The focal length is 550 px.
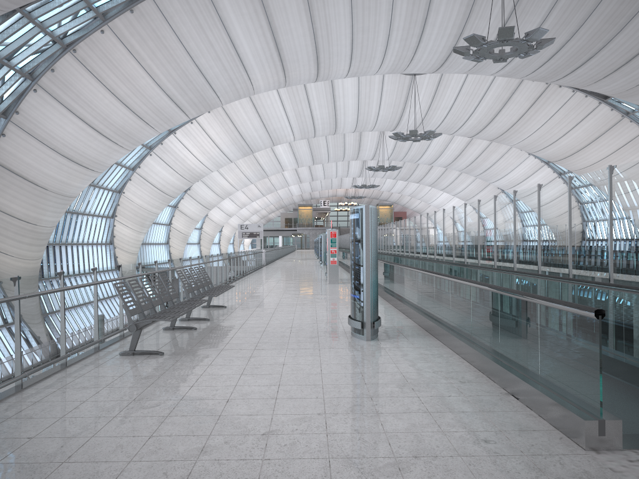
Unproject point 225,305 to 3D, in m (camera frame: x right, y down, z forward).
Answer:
(-2.07, 1.46, 12.17)

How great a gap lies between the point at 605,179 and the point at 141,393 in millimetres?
5487

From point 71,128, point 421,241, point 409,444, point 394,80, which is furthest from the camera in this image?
point 394,80

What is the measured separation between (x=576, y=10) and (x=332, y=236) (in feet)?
61.0

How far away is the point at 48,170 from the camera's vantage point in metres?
29.2

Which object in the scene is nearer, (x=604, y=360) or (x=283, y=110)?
(x=604, y=360)

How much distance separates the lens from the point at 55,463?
11.3 feet

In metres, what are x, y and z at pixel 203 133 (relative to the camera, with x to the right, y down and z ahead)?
(-9.36, -8.56, 44.77)

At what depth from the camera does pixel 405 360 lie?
6.35 metres

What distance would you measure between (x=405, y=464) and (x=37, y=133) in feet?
94.3

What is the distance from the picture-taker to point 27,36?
22511mm

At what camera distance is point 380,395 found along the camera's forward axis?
4932mm

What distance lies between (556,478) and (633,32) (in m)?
31.1

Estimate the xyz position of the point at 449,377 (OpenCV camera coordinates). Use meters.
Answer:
(1.31, 1.38, 5.57)

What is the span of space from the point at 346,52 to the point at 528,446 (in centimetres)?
2875

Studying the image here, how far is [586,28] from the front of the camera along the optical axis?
92.2 feet

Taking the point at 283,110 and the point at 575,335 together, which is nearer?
the point at 575,335

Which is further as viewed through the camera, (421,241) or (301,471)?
(421,241)

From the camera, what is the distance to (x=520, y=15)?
90.7 ft

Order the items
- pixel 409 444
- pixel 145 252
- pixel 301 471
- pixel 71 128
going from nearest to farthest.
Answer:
pixel 301 471, pixel 409 444, pixel 71 128, pixel 145 252

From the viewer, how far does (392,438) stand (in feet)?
12.6

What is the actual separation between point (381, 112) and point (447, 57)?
51.1 feet

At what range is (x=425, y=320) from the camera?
856 cm
